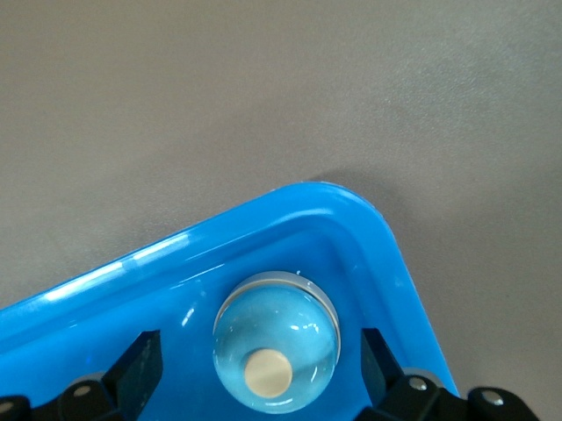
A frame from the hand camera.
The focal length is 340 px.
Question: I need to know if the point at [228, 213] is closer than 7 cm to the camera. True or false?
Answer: false

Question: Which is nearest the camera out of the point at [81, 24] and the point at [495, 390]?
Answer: the point at [495, 390]

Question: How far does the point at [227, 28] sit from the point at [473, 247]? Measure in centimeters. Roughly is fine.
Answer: 17 cm

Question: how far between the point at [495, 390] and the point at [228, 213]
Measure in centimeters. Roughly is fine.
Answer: 11 cm

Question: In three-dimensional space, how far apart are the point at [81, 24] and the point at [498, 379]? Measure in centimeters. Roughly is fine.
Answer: 29 cm

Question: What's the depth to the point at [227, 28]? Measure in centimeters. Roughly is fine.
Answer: 17 cm

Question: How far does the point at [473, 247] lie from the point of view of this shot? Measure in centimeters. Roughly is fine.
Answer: 17 cm

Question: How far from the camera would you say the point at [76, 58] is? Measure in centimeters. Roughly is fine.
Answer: 18 cm

